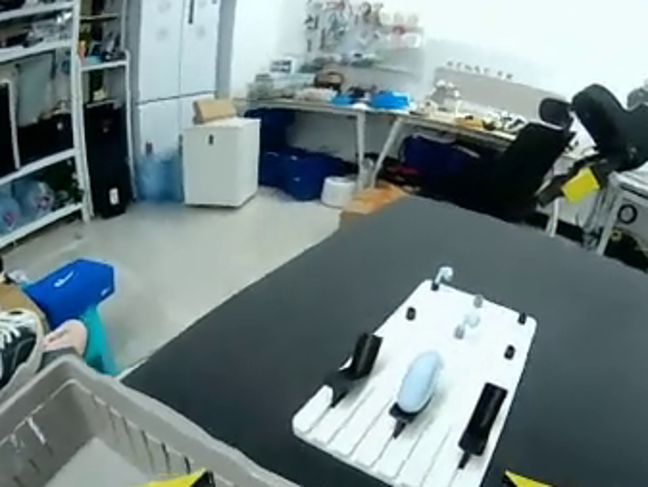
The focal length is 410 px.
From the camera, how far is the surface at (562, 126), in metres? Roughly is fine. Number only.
1.85
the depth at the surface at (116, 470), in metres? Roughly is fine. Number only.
0.26
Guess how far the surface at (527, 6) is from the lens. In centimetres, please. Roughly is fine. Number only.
247
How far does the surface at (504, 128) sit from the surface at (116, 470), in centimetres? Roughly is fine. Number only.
290
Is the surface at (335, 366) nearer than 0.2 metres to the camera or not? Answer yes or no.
no
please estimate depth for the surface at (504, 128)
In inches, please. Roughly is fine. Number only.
101
